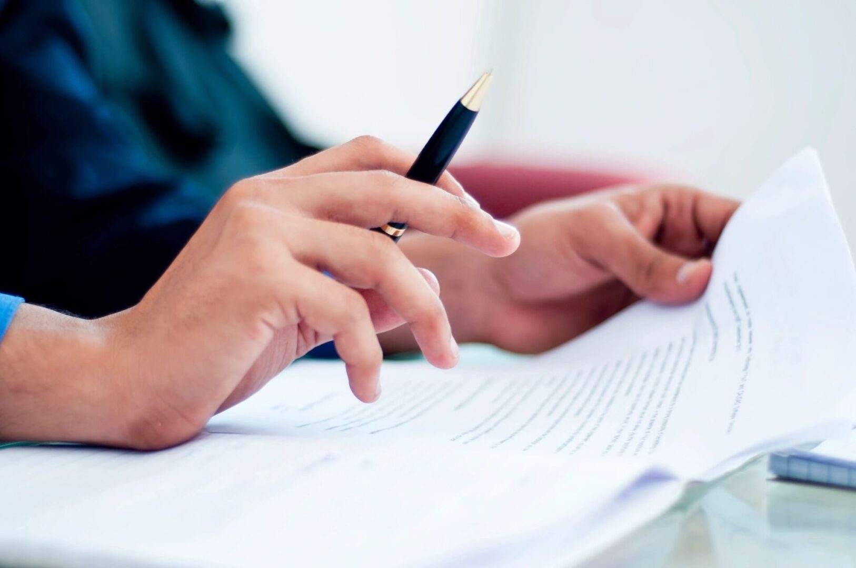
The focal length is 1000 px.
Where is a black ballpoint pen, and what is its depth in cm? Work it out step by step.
Pixel: (444, 144)
Edge pixels: (387, 233), (488, 71)
Size in pixels = √((488 - 387)² + (233 - 71)²) = 191 px
Actual size ≈ 8.0 cm
Depth = focal length × actual size / size in pixels = 1000 × 8.0 / 191 = 41.9 cm
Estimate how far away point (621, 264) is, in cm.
56.8
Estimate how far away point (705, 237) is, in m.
0.597
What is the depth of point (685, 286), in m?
0.534
